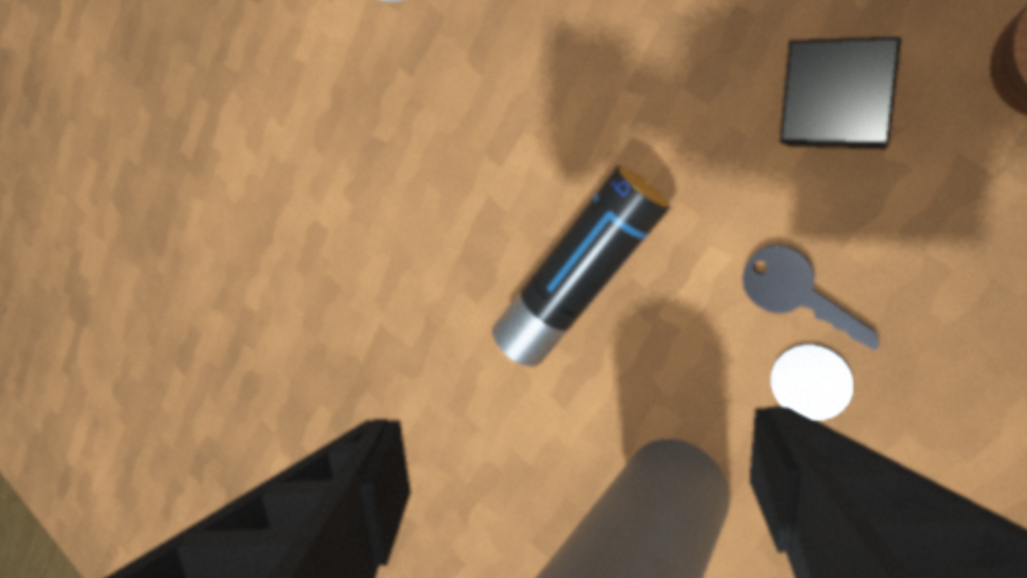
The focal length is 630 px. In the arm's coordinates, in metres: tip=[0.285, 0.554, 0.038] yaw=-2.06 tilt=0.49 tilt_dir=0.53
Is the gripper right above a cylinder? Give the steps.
Cylinder: at (636, 546)
Going straight down, the gripper lands at: (690, 341)
Error right in the picture ≈ 0.002 m
Error up in the picture ≈ -0.034 m
Picture right, in the arm's axes = (cos(yaw), sin(yaw)) = (cos(-2.06), sin(-2.06)) = (-0.470, -0.883)
Picture up, in the arm's axes = (-sin(yaw), cos(yaw)) = (0.883, -0.470)
Move = error right · picture right + error up · picture up = 0.002 · (-0.470, -0.883) + (-0.034) · (0.883, -0.470) = (-0.031, 0.014) m
Goal = tip + move = (0.285, 0.554) + (-0.031, 0.014) = (0.254, 0.568) m
Distance to move = √((-0.031)² + 0.014²) = 0.034 m
Lined up (within 0.02 m)? 0.034 ≥ 0.02, so no
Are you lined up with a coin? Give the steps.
Coin: at (811, 380)
Going straight down, the gripper lands at: (690, 341)
Error right in the picture ≈ 0.036 m
Error up in the picture ≈ -0.009 m
Picture right, in the arm's axes = (cos(yaw), sin(yaw)) = (cos(-2.06), sin(-2.06)) = (-0.470, -0.883)
Picture up, in the arm's axes = (-sin(yaw), cos(yaw)) = (0.883, -0.470)
Move = error right · picture right + error up · picture up = 0.036 · (-0.470, -0.883) + (-0.009) · (0.883, -0.470) = (-0.025, -0.028) m
Goal = tip + move = (0.285, 0.554) + (-0.025, -0.028) = (0.260, 0.526) m
Distance to move = √((-0.025)² + (-0.028)²) = 0.038 m
Lined up (within 0.02 m)? 0.038 ≥ 0.02, so no
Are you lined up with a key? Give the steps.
Key: at (797, 291)
Going straight down, the gripper lands at: (690, 341)
Error right in the picture ≈ 0.034 m
Error up in the picture ≈ 0.018 m
Picture right, in the arm's axes = (cos(yaw), sin(yaw)) = (cos(-2.06), sin(-2.06)) = (-0.470, -0.883)
Picture up, in the arm's axes = (-sin(yaw), cos(yaw)) = (0.883, -0.470)
Move = error right · picture right + error up · picture up = 0.034 · (-0.470, -0.883) + 0.018 · (0.883, -0.470) = (0.000, -0.038) m
Goal = tip + move = (0.285, 0.554) + (0.000, -0.038) = (0.285, 0.516) m
Distance to move = √(0.000² + (-0.038)²) = 0.038 m
Lined up (within 0.02 m)? 0.038 ≥ 0.02, so no
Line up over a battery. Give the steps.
Battery: at (580, 266)
Going straight down, the gripper lands at: (690, 341)
Error right in the picture ≈ -0.028 m
Error up in the picture ≈ 0.026 m
Picture right, in the arm's axes = (cos(yaw), sin(yaw)) = (cos(-2.06), sin(-2.06)) = (-0.470, -0.883)
Picture up, in the arm's axes = (-sin(yaw), cos(yaw)) = (0.883, -0.470)
Move = error right · picture right + error up · picture up = -0.028 · (-0.470, -0.883) + 0.026 · (0.883, -0.470) = (0.036, 0.013) m
Goal = tip + move = (0.285, 0.554) + (0.036, 0.013) = (0.321, 0.567) m
Distance to move = √(0.036² + 0.013²) = 0.038 m
Already lined up (within 0.02 m)? 0.038 ≥ 0.02, so no
